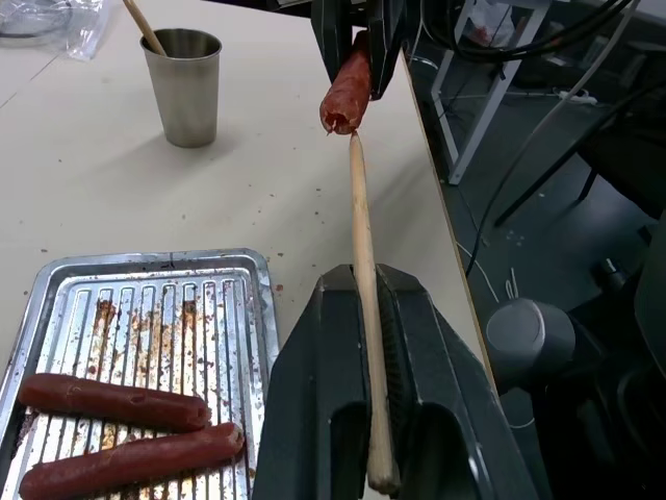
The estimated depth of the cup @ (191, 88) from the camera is 32.2 cm.
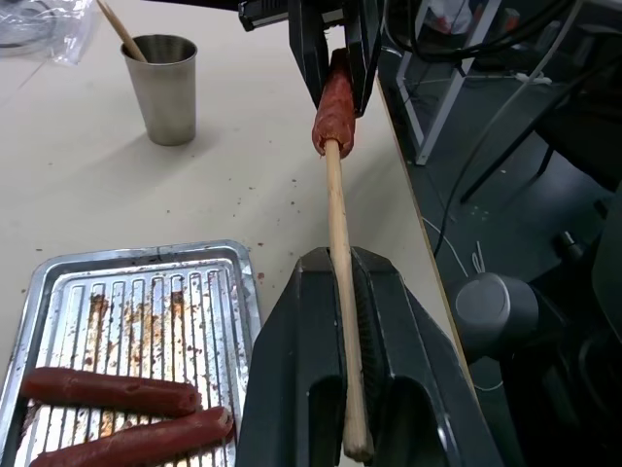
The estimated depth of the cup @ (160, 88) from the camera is 31.6 cm.
